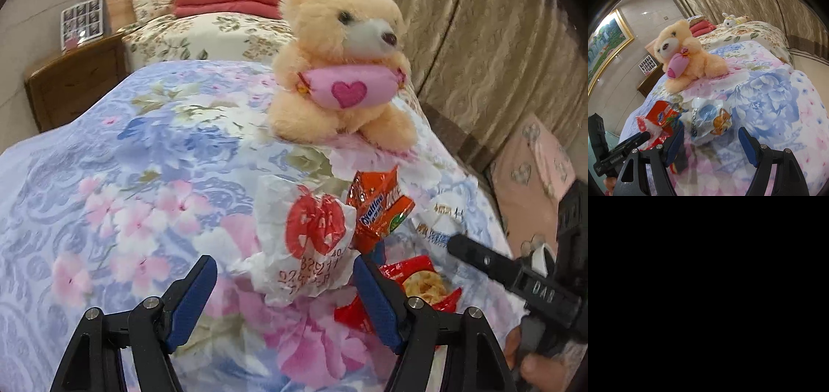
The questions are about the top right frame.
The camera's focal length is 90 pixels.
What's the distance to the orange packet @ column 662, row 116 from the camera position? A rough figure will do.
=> 16 cm.
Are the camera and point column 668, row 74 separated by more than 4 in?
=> yes
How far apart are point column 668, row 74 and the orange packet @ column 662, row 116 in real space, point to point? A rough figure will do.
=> roughly 12 cm
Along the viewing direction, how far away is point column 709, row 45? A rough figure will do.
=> It's about 66 cm away.
